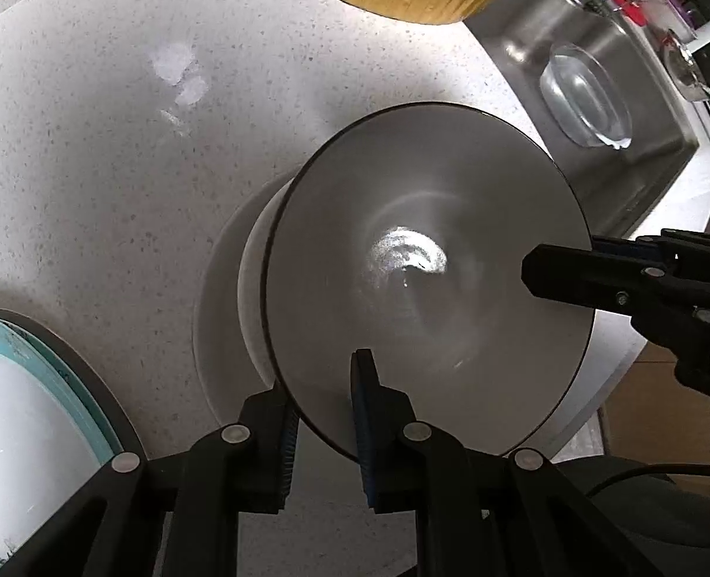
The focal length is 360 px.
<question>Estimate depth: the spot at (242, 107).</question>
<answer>It's about 8.8 inches away.</answer>
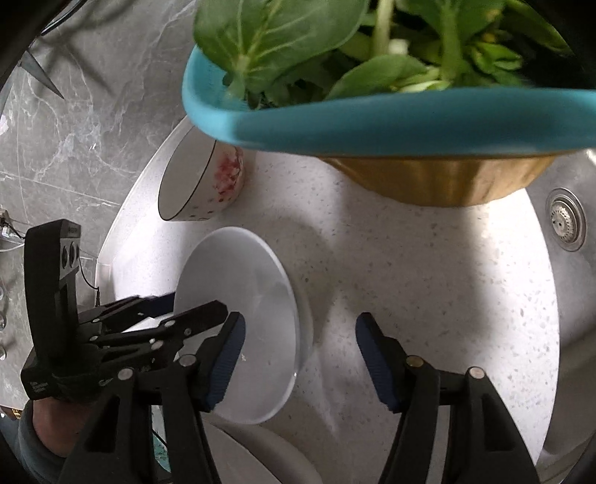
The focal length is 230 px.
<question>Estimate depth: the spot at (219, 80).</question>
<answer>It's about 3.6 inches away.</answer>
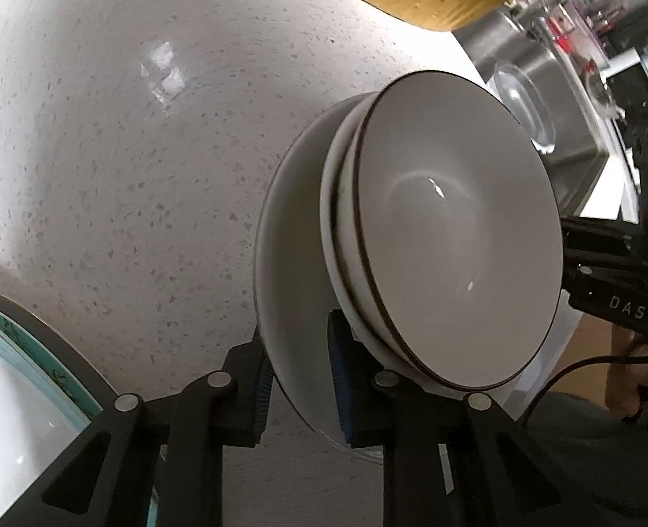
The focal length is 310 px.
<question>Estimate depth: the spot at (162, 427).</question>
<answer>It's about 2.4 inches away.</answer>
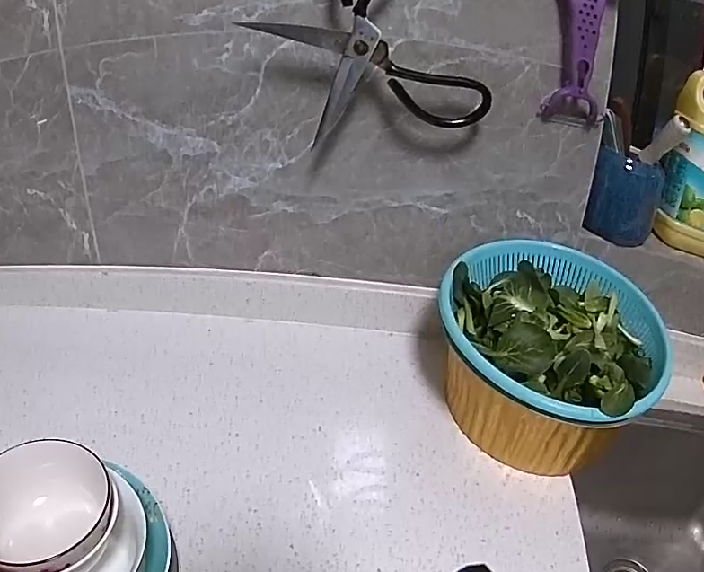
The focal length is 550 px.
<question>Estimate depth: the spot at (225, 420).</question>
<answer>It's about 20.7 inches away.</answer>
